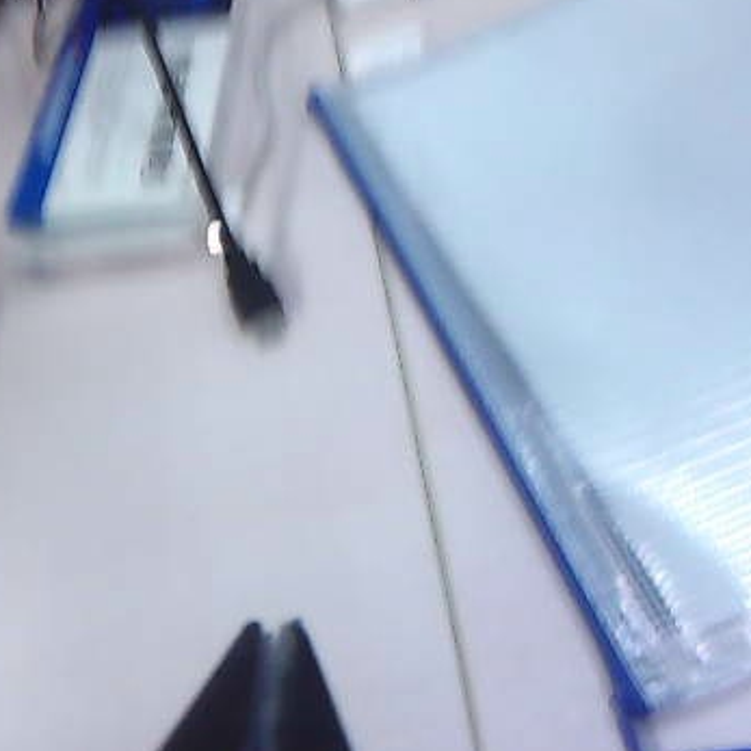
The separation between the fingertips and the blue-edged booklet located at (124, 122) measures 42 cm.
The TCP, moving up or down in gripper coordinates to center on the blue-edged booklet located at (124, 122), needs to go 9 cm down.
